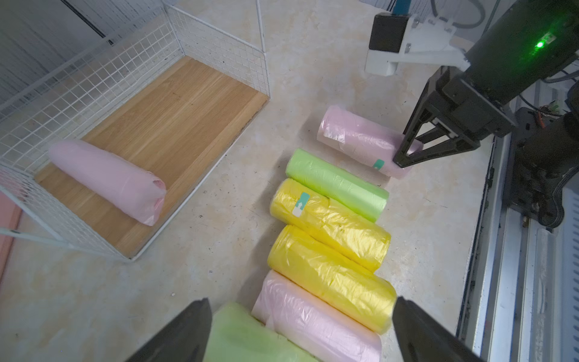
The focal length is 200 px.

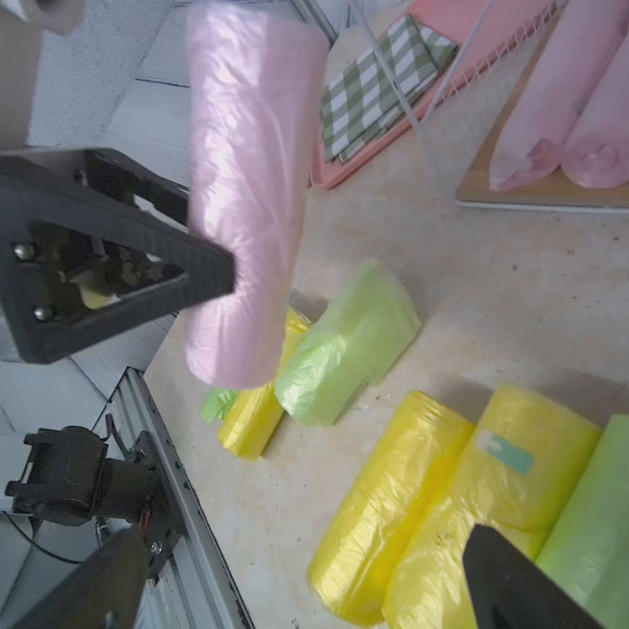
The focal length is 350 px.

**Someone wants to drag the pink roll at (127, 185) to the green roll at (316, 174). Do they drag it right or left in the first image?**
right

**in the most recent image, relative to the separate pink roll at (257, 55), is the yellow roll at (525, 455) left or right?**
right

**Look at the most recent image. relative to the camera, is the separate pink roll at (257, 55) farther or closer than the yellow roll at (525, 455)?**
closer

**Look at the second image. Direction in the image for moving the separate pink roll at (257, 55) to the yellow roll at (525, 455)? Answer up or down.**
down

